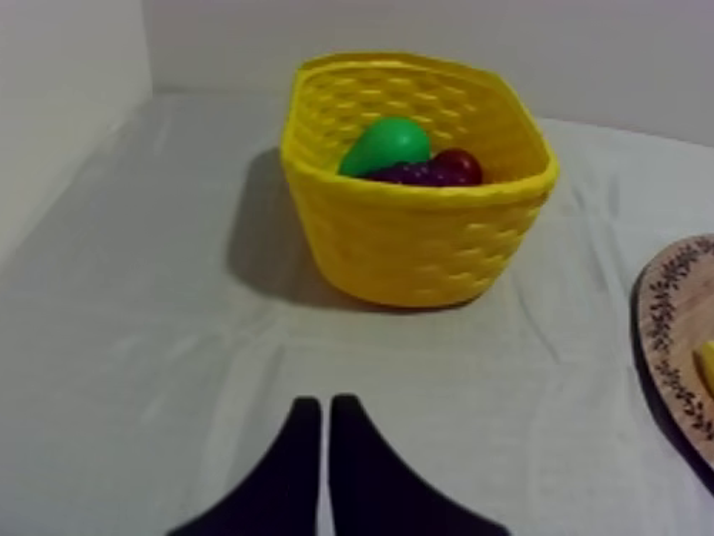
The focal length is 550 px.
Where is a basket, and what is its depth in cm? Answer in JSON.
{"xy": [418, 214], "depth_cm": 31.9}
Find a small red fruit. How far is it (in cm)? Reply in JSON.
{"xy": [459, 167], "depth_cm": 44.8}
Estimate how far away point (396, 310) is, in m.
0.395
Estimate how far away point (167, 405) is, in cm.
34.2
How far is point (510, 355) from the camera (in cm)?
35.8
